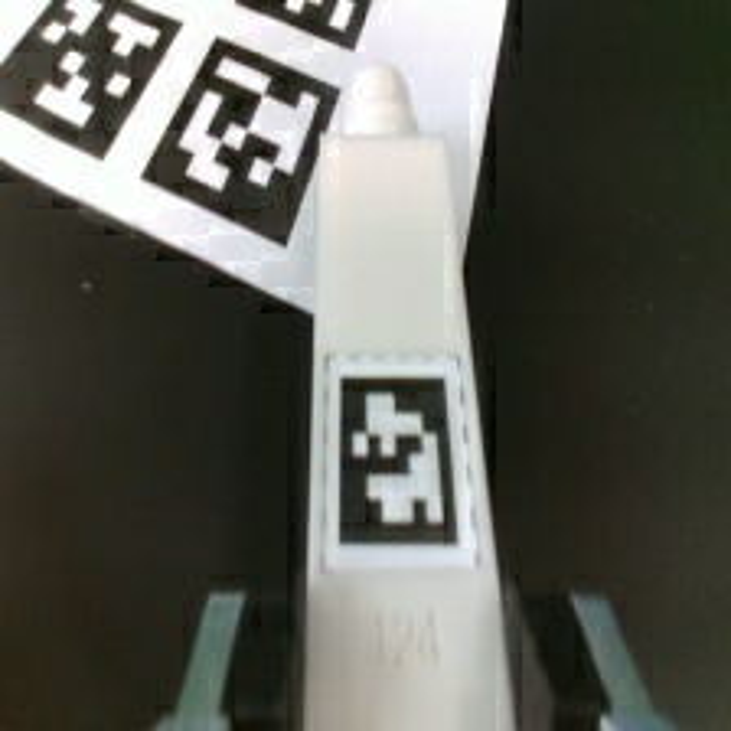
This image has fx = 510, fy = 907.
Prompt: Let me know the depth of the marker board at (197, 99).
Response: about 6.7 in

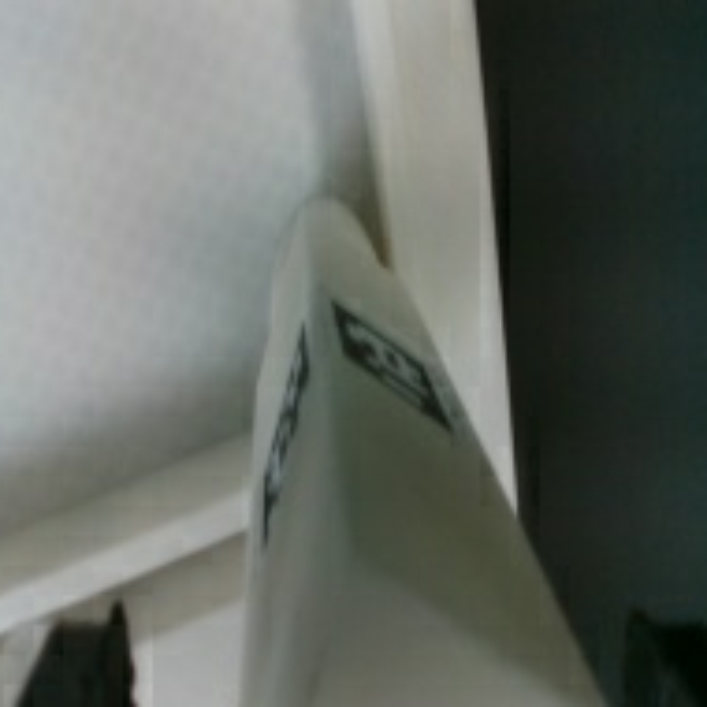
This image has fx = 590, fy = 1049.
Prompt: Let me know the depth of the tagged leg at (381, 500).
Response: about 2.8 in

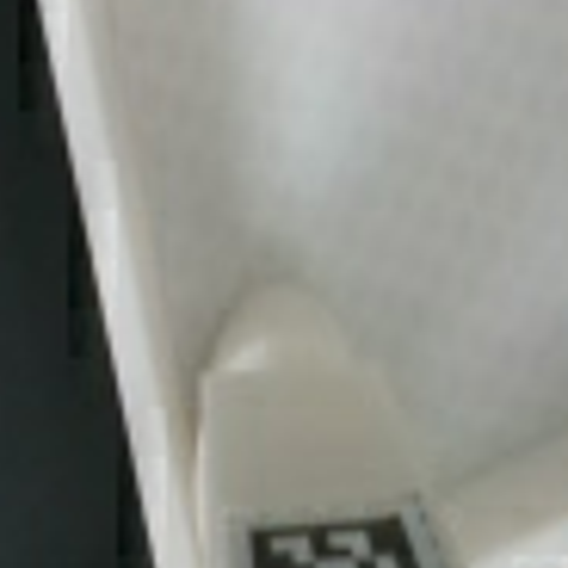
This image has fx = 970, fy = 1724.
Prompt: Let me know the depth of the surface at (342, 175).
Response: about 7.9 in

